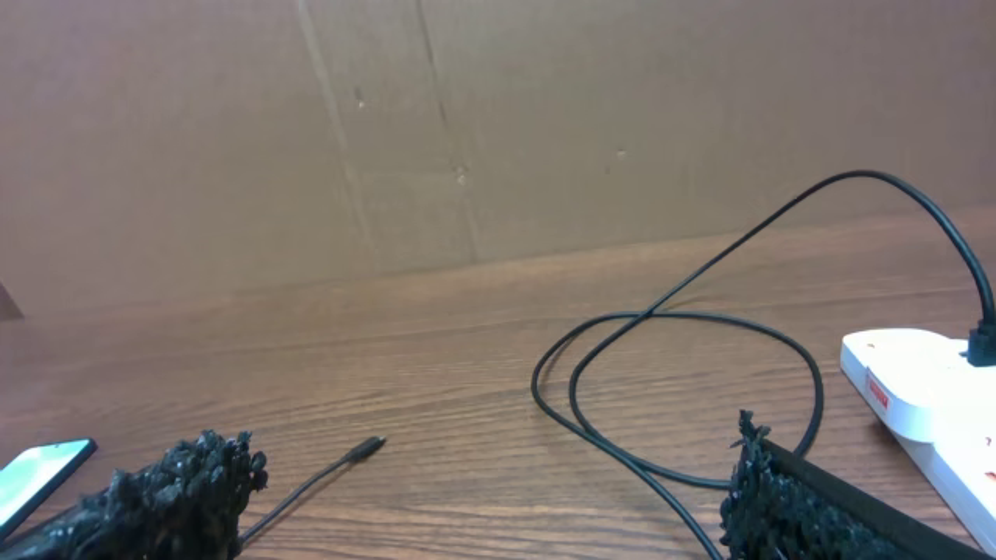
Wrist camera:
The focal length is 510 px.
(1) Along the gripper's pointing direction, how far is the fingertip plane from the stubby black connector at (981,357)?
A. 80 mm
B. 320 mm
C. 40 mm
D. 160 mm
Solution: D
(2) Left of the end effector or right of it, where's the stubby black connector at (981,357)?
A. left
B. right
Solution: B
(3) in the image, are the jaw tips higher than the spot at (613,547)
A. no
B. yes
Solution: B
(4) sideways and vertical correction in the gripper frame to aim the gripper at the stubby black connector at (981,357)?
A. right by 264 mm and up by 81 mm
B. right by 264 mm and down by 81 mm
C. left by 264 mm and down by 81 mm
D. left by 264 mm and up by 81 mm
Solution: B
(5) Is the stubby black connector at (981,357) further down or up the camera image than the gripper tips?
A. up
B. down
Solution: A
